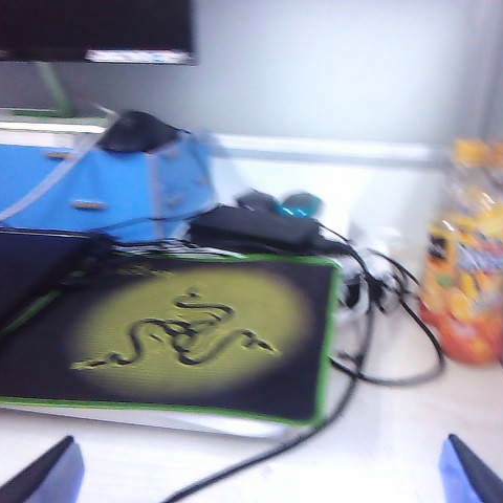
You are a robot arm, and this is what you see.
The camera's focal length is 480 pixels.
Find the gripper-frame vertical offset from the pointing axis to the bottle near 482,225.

The gripper should go 0.123m down.

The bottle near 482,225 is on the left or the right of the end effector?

Right.

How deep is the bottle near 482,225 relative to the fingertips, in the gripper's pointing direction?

Still 0.317m.

